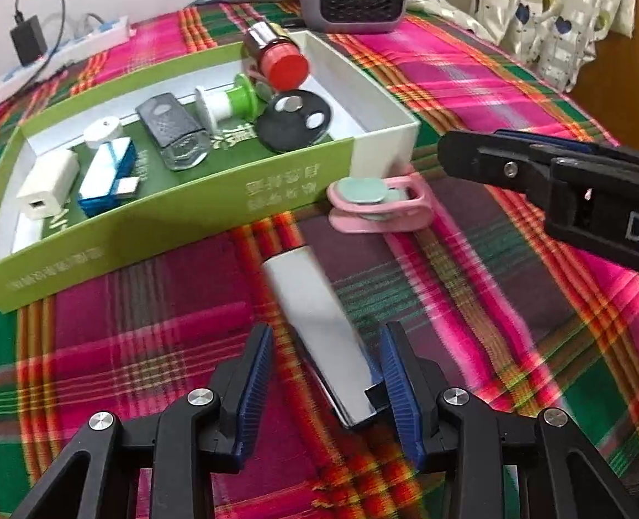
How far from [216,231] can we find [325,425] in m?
0.096

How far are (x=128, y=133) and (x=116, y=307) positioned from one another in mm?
135

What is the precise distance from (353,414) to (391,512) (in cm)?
4.0

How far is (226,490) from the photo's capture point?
96mm

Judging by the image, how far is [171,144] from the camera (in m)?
0.158

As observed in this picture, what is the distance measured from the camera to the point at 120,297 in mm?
135

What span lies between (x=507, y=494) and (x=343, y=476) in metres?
0.066

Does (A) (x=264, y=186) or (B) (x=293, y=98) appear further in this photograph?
(B) (x=293, y=98)

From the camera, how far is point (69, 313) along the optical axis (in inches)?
5.07

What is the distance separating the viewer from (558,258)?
0.496 ft

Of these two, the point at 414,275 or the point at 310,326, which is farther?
the point at 414,275

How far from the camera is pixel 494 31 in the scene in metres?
0.436

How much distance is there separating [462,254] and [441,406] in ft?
0.308

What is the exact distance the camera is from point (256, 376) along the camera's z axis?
92mm

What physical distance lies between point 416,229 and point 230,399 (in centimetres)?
11.7

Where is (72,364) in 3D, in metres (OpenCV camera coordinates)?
(-0.109, 0.047, 0.116)

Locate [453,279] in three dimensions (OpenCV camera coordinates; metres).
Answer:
(0.060, 0.009, 0.145)

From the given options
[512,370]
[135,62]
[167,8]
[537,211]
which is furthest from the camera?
[167,8]

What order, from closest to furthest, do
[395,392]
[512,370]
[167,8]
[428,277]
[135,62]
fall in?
1. [395,392]
2. [512,370]
3. [428,277]
4. [135,62]
5. [167,8]

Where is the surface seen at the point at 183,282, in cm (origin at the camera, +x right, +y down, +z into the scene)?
(-5.9, 1.1, 14.1)

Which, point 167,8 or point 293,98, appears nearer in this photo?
point 293,98

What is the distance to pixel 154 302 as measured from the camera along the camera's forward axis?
0.135m

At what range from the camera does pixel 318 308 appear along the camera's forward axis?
0.127 meters
